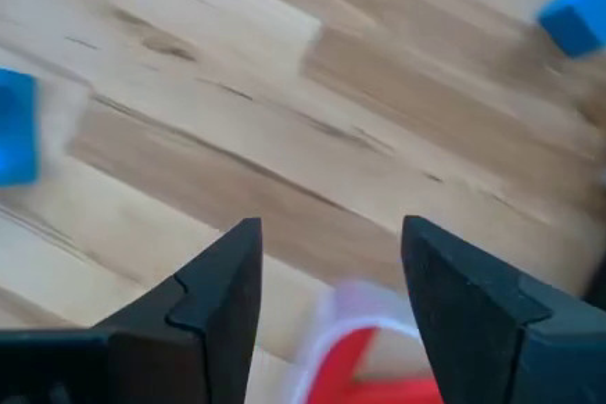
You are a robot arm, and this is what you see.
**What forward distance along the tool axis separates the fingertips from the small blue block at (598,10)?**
0.140 m.

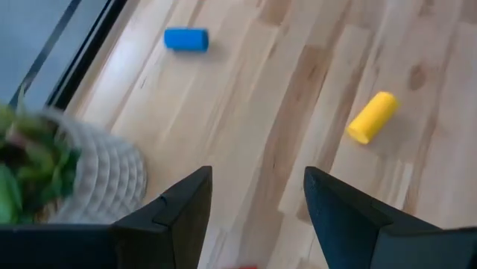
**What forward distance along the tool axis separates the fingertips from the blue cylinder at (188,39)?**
0.281 m.

